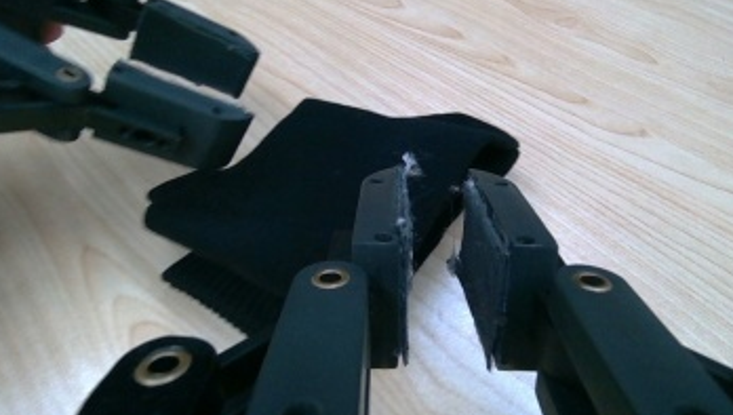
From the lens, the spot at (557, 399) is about 70 mm away.
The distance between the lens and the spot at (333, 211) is 165 mm.
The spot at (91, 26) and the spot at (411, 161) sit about 121 mm from each other.
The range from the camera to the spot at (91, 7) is 161 mm.
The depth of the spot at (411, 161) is 171 mm.
